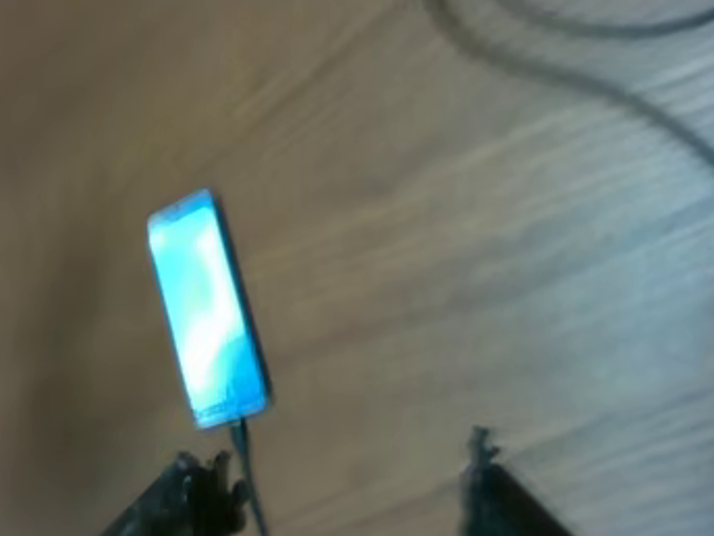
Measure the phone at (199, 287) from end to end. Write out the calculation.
True span ~ 17.1 cm
Endpoints: (176, 202), (235, 418)
Span in the image = sqrt((235 - 176)**2 + (418 - 202)**2) = 224 px
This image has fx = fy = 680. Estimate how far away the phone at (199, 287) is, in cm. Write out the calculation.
Depth = focal length * true span / span in the image = 680 * 17.1 / 224 = 51.9 cm
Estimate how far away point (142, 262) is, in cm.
54.4
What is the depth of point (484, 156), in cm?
39.7
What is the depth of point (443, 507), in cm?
40.9
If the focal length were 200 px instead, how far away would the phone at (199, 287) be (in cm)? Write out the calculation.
Depth = focal length * true span / span in the image = 200 * 17.1 / 224 = 15.3 cm
